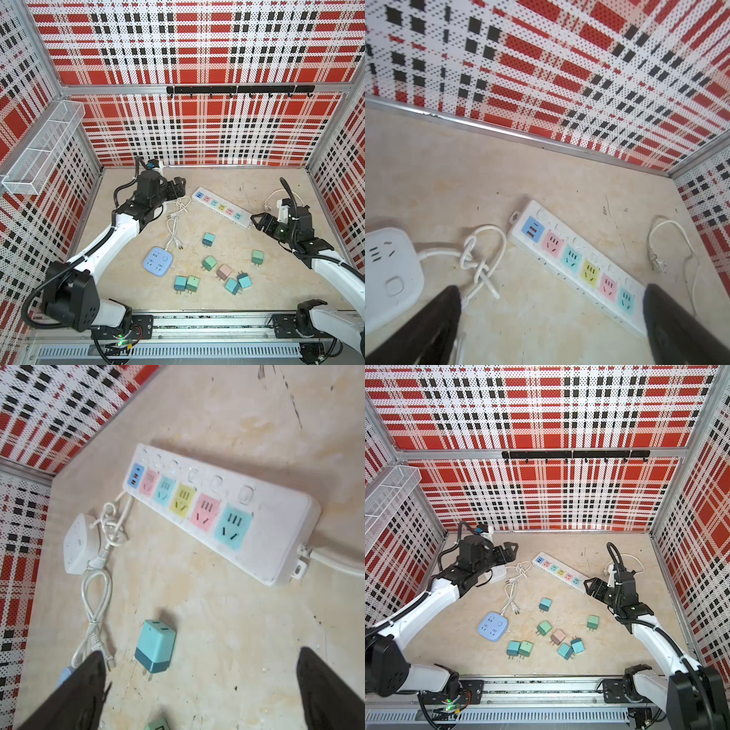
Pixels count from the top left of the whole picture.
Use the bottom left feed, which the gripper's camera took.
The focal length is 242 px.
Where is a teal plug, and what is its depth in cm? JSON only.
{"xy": [155, 645], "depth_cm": 27.7}
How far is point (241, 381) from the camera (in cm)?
31.2
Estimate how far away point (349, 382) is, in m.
0.221
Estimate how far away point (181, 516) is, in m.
0.294
